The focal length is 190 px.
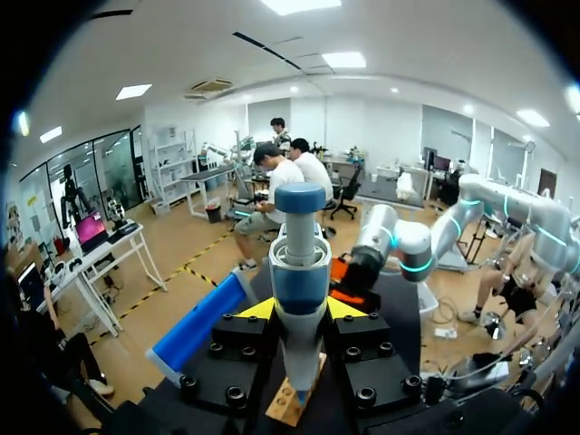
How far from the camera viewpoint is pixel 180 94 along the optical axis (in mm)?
2906

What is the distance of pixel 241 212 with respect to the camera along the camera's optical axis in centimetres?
293.4

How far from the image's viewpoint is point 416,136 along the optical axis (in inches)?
156.33

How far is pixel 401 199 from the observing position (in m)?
1.699

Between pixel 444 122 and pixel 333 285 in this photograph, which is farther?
pixel 444 122

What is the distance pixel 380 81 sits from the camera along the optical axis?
103.61 inches

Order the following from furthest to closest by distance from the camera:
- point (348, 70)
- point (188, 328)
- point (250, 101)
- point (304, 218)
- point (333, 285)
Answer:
point (250, 101) → point (348, 70) → point (333, 285) → point (188, 328) → point (304, 218)

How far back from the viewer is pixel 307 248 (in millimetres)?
73

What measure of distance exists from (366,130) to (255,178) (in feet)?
11.889

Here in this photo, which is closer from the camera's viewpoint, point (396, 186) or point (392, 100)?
point (396, 186)

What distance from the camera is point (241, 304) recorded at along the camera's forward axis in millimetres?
645

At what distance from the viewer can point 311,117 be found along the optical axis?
488.4 centimetres

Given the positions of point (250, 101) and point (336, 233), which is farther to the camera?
point (250, 101)

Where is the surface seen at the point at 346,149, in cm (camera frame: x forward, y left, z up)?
(483.9, -129.8, 208.1)

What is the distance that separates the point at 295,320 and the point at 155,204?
15.828 ft

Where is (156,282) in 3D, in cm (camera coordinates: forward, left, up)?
(161.8, 156.0, -61.2)

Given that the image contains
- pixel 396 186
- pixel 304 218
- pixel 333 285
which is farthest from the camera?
pixel 396 186

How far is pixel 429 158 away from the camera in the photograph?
3.888 meters

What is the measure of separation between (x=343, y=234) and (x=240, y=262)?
144.0 centimetres

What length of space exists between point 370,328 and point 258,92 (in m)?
5.284

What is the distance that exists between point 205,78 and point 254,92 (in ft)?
5.522

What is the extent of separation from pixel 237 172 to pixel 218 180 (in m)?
2.631

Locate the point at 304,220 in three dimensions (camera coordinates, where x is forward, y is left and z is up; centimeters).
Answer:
(7.0, -0.2, 0.2)
